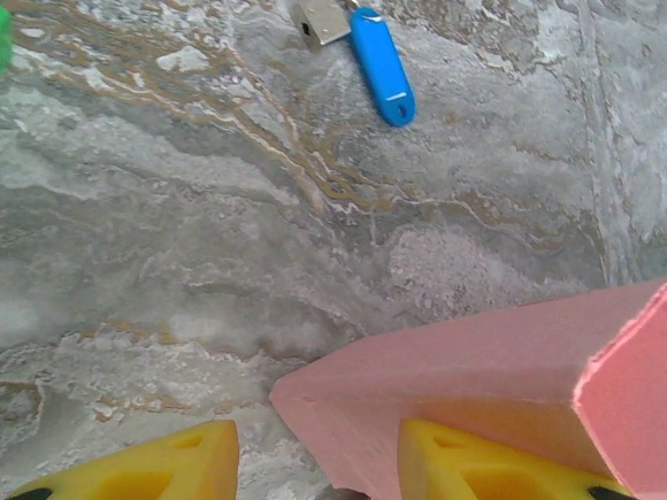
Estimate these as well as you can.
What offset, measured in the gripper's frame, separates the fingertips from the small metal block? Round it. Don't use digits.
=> Right zero centimetres; up nine centimetres; forward twelve centimetres.
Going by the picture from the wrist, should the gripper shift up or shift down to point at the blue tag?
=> Up.
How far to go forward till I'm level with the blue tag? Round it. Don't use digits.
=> Thirteen centimetres.
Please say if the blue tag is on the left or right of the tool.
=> Right.
